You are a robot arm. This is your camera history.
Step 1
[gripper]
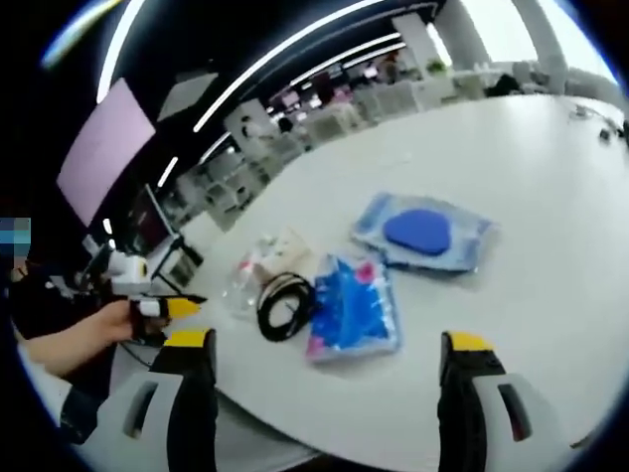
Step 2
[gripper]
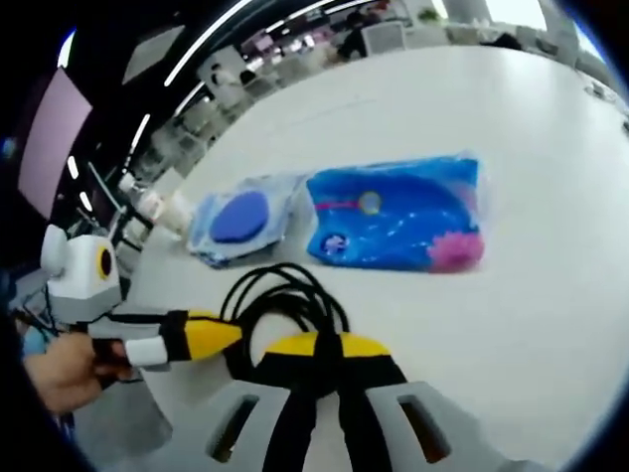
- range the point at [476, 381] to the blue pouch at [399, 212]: 13 centimeters.
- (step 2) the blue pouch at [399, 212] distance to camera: 15 centimeters.
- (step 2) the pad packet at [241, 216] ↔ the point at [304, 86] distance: 69 centimeters.
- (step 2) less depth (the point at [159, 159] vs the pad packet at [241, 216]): The pad packet at [241, 216].
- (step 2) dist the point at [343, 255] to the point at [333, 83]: 60 centimeters.
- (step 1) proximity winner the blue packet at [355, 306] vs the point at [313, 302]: The blue packet at [355, 306].
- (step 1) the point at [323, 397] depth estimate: 18 centimeters.
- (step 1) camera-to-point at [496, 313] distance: 14 centimeters.
